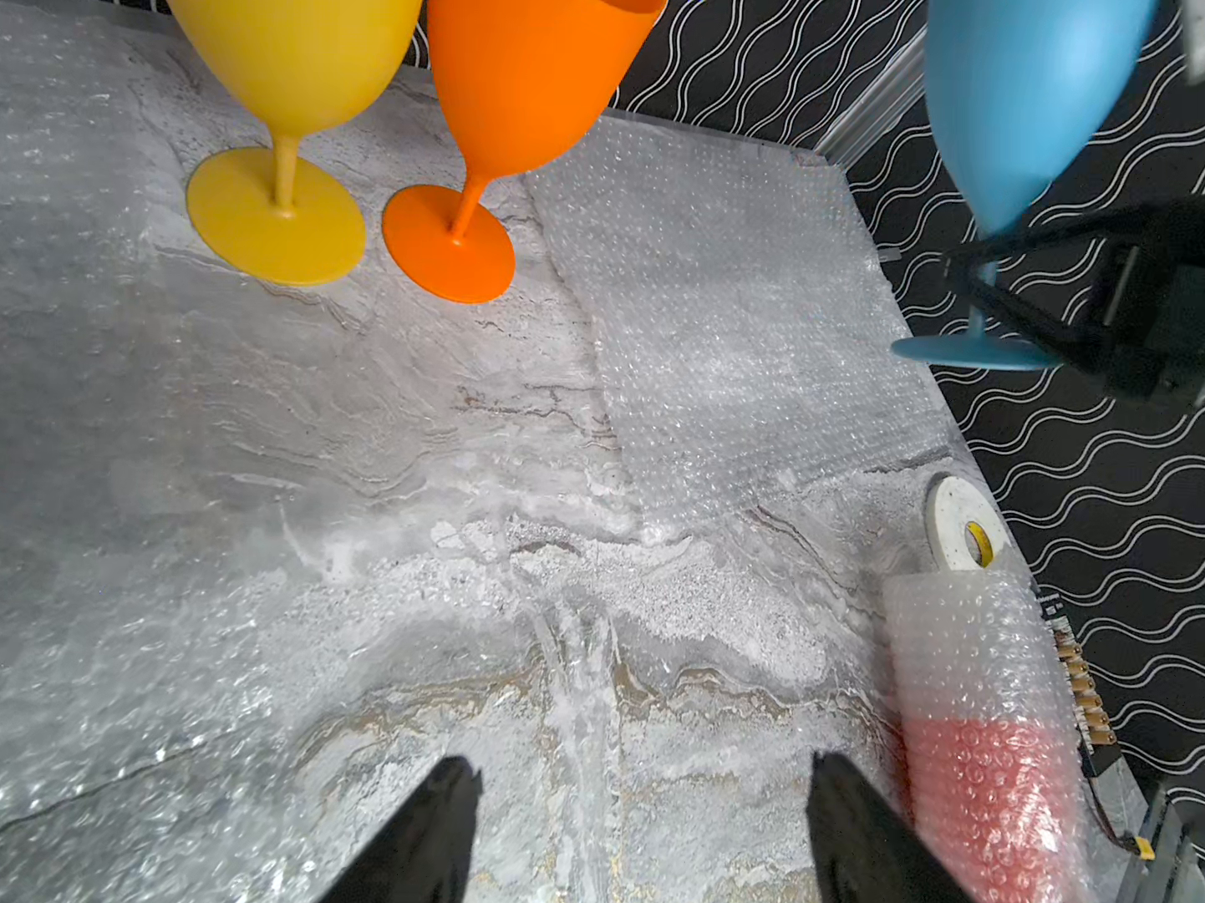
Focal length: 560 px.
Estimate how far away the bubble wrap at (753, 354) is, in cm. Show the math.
True size: about 31.2 cm
Endpoints: (675, 130), (799, 483)
Size in the image = sqrt((799 - 675)^2 + (483 - 130)^2) = 374 px
Distance = focal length * true size / size in the image = 560 * 31.2 / 374 = 46.7 cm
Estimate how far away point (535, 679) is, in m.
0.269
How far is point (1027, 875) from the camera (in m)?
0.300
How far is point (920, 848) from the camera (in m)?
0.072
